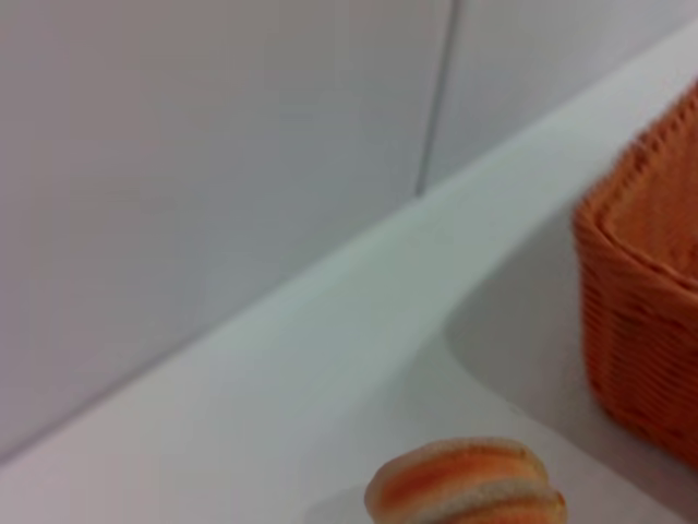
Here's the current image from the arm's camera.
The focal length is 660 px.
- How much is the distance from pixel (182, 311) to the basket wall at (644, 318)?
- 189 millimeters
- Which of the basket wall at (644, 318) or pixel (182, 311) is the shorter distance from the camera?
- the basket wall at (644, 318)
- Assess if pixel (665, 55) is at a larger distance from the camera than pixel (555, 228).
- yes
